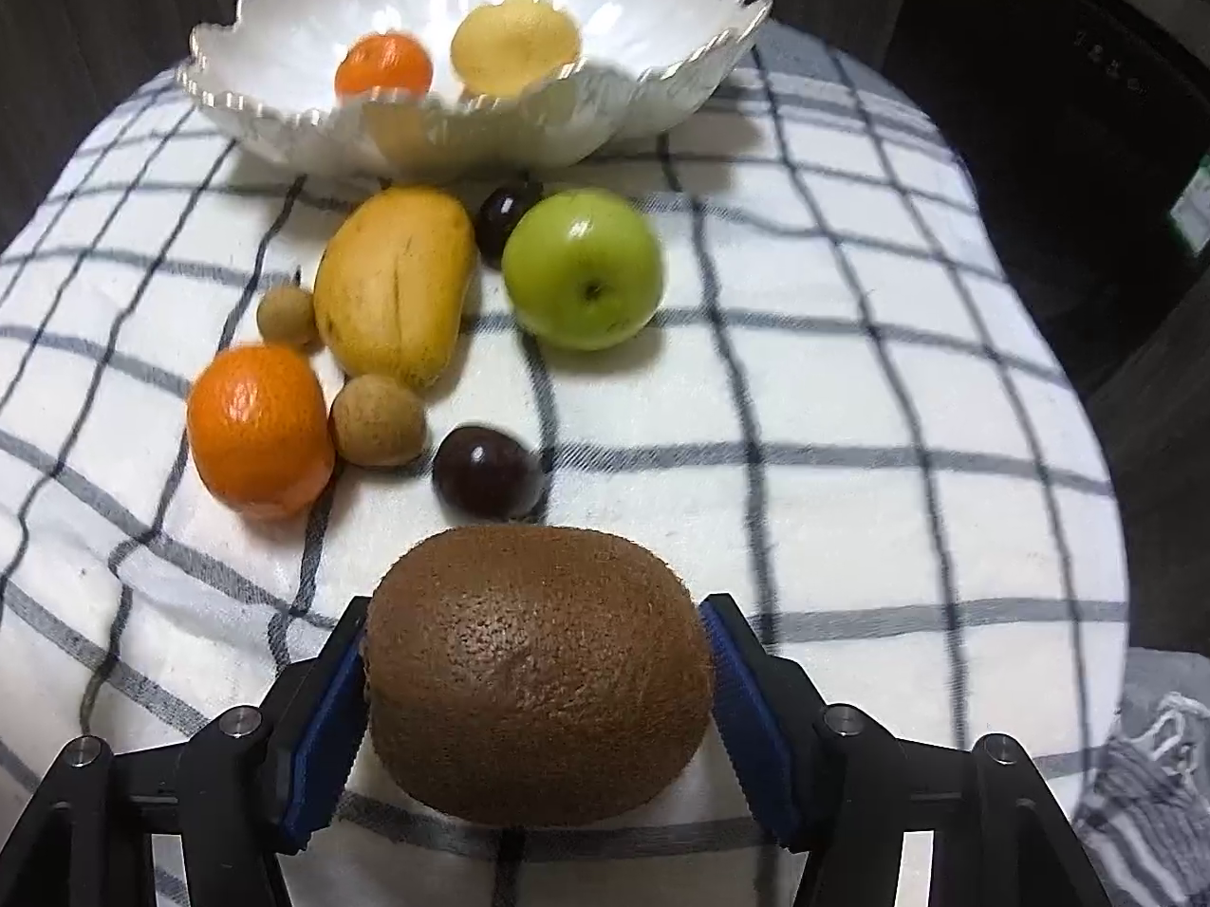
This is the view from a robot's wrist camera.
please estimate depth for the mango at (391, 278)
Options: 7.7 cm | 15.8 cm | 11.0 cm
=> 15.8 cm
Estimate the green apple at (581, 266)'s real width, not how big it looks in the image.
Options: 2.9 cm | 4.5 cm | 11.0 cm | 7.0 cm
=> 4.5 cm
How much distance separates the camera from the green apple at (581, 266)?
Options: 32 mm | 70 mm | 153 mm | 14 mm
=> 153 mm
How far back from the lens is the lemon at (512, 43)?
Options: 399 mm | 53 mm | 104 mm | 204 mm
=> 204 mm
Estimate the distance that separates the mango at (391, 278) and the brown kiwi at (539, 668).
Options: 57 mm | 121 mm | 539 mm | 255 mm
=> 121 mm
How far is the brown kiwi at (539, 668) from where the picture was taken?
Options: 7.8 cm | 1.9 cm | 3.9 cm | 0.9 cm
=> 7.8 cm
